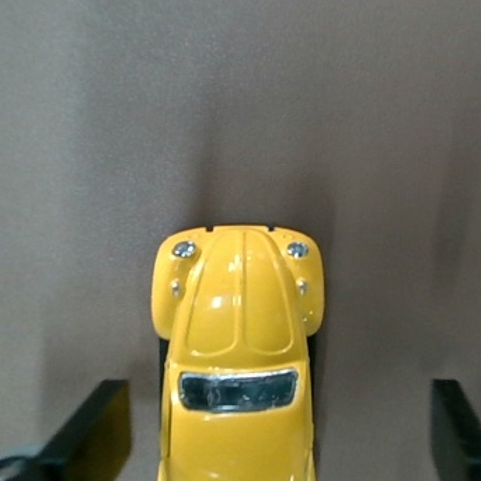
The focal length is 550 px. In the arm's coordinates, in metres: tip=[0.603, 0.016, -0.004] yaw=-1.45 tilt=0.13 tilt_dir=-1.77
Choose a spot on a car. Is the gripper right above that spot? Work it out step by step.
Car: at (234, 377)
Going straight down, the gripper lands at: (281, 392)
Offset right in the image: about -0.011 m
Offset up in the image: about 0.023 m
Image right, in the arm's axes = (cos(yaw), sin(yaw)) = (cos(-1.45), sin(-1.45)) = (0.121, -0.993)
Image up, in the arm's axes = (-sin(yaw), cos(yaw)) = (0.993, 0.121)
Move = offset right * image right + offset up * image up = -0.011 * (0.121, -0.993) + 0.023 * (0.993, 0.121) = (0.022, 0.014) m
Target = tip + move = (0.603, 0.016) + (0.022, 0.014) = (0.625, 0.030) m
Distance to move = sqrt(0.022^2 + 0.014^2) = 0.026 m
Lined up (within 0.02 m)? 0.026 >= 0.02, so no
